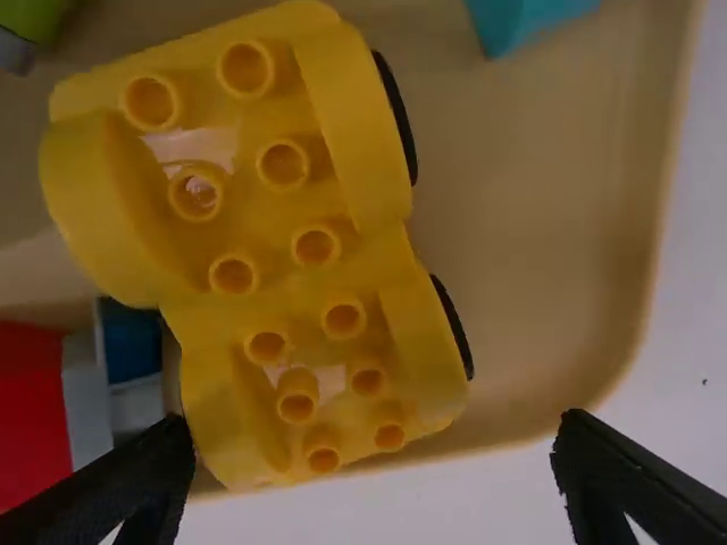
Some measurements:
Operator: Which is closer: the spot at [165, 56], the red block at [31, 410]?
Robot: The spot at [165, 56]
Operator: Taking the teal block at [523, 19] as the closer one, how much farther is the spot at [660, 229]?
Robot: About 3 cm
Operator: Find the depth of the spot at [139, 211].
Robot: About 7 cm
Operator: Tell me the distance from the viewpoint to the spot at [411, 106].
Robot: About 10 cm
